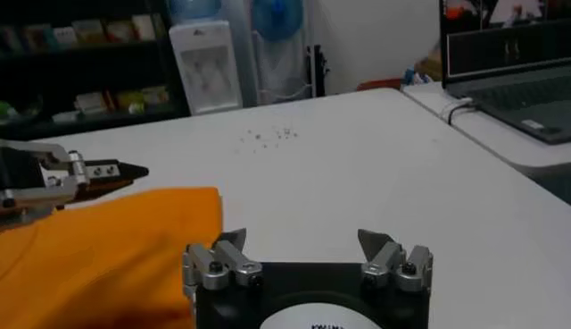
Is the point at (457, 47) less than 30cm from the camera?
no
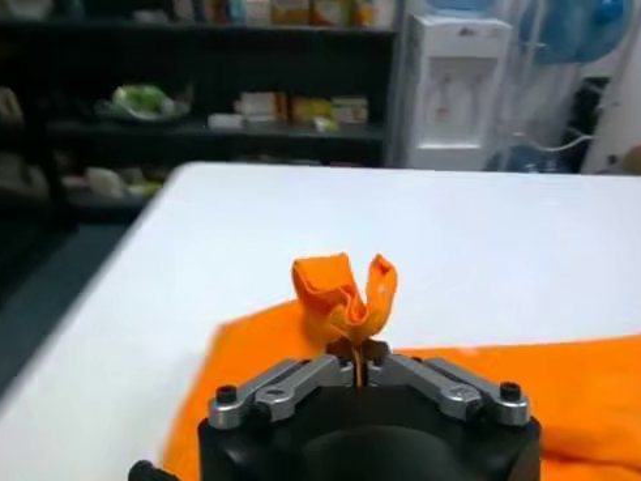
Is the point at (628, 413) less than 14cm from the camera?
no
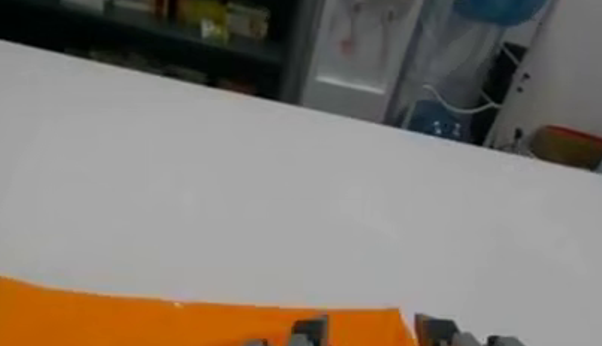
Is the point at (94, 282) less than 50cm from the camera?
yes
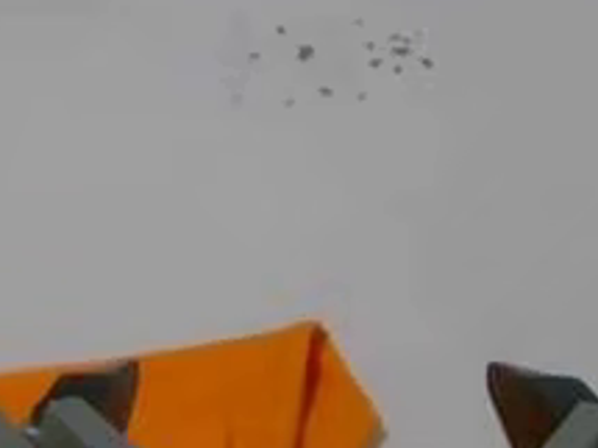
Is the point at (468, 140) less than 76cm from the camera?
yes
